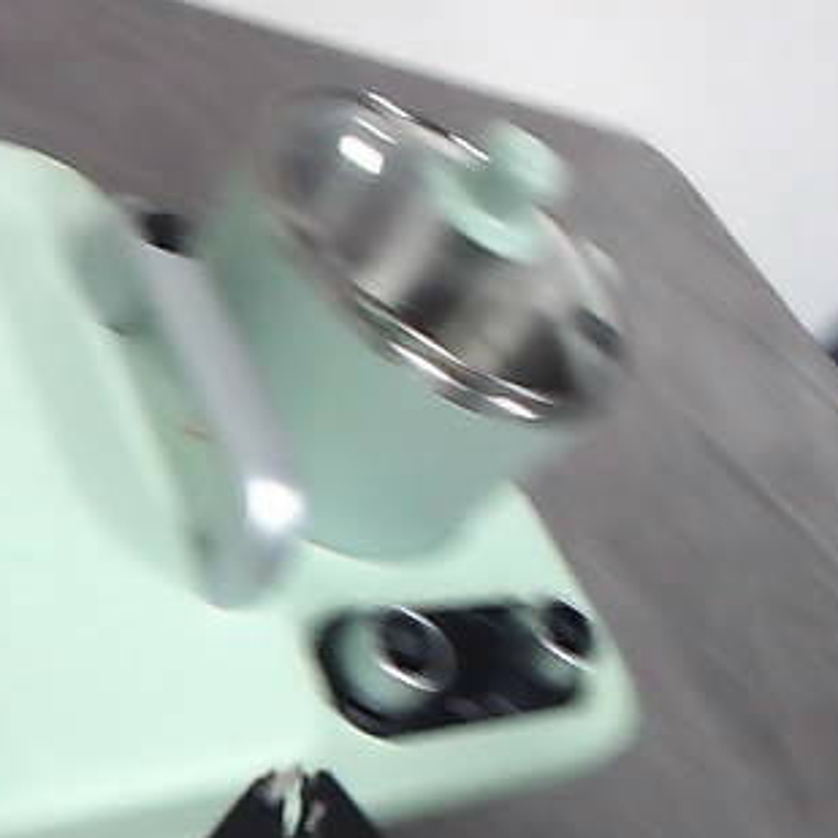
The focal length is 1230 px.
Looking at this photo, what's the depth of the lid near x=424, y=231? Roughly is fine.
43 cm
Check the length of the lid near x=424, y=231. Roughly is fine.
15 cm
